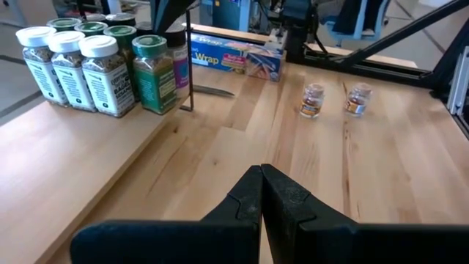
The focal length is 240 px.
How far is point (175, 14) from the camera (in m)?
0.304
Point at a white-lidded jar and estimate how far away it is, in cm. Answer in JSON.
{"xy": [33, 36], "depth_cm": 30.0}
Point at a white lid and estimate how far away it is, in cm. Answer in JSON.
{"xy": [98, 46], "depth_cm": 28.8}
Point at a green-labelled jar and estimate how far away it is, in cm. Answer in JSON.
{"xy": [154, 68], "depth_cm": 31.6}
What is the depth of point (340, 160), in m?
0.382
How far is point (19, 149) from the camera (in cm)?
29.6
